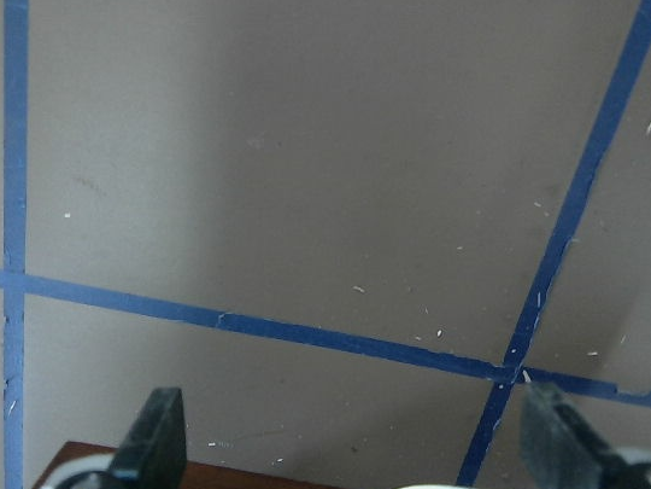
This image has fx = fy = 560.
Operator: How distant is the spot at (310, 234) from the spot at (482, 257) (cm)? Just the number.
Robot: 7.7
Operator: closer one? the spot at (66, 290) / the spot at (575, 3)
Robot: spot at (575, 3)
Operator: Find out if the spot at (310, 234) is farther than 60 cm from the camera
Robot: No
